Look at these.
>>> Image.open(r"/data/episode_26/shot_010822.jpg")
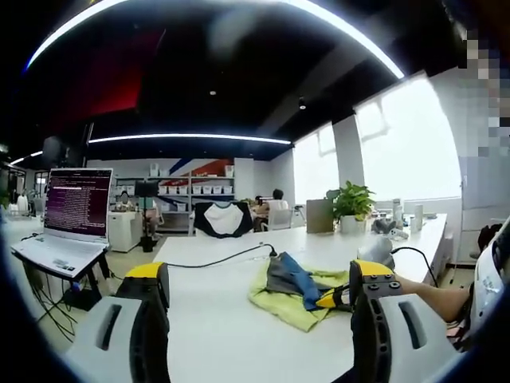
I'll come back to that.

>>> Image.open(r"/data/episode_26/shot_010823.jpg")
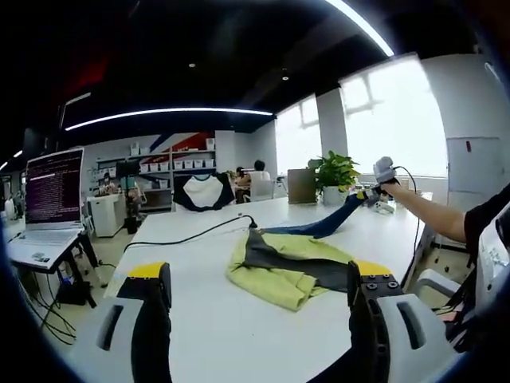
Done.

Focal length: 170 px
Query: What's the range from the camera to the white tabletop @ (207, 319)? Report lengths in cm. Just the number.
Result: 21.0
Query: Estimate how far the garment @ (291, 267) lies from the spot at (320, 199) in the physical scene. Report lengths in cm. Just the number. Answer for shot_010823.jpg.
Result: 101.8
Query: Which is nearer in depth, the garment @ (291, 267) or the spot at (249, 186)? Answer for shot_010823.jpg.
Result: garment @ (291, 267)
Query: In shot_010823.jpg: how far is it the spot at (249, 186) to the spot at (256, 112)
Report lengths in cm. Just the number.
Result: 207.4
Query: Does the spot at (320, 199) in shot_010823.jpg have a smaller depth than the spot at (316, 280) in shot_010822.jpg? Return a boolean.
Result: False
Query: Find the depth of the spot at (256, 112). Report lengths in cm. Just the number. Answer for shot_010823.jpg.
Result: 403.0
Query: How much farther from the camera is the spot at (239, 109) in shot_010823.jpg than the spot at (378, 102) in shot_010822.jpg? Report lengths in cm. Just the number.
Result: 206.0
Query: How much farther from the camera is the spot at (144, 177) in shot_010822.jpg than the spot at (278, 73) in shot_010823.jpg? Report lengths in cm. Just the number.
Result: 206.1
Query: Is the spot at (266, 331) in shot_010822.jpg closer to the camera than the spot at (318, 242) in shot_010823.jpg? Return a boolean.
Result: True
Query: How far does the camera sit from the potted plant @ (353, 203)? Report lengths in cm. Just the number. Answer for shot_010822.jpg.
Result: 100.6
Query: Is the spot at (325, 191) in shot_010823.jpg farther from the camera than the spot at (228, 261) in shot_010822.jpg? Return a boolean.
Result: True
